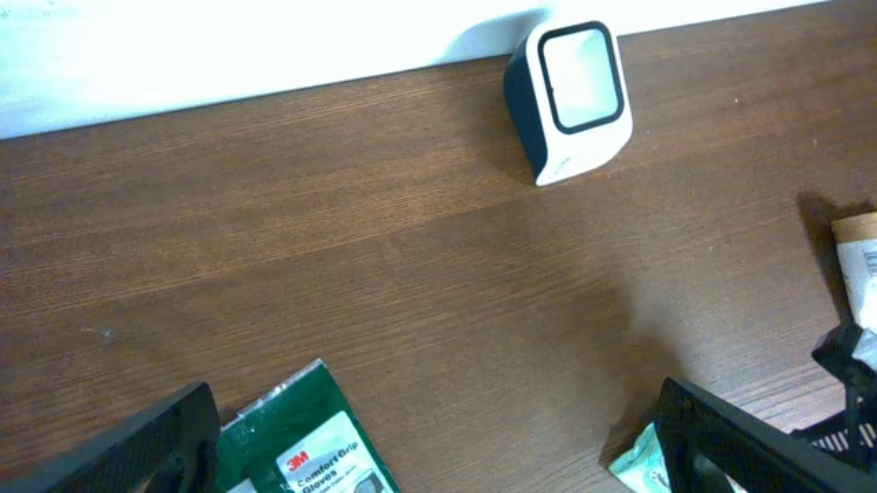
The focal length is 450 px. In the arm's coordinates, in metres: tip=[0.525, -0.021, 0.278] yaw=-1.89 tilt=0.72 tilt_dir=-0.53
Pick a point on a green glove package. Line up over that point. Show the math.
Green glove package: pixel (293, 447)
Spot straight below the gripper: (374, 367)
Offset right in the image ≈ -0.059 m
Offset up in the image ≈ -0.060 m
Image right, in the arm's axes = (cos(yaw), sin(yaw)) = (cos(-1.89), sin(-1.89)) = (-0.314, -0.949)
Image up, in the arm's axes = (-sin(yaw), cos(yaw)) = (0.949, -0.314)
Move = offset right × image right + offset up × image up = -0.059 × (-0.314, -0.949) + (-0.060) × (0.949, -0.314) = (-0.038, 0.075) m
Goal = tip + move = (0.525, -0.021) + (-0.038, 0.075) = (0.487, 0.054) m
Length of the move = √((-0.038)² + 0.075²) = 0.084 m
Already lined up (within 0.02 m)? 0.084 ≥ 0.02, so no
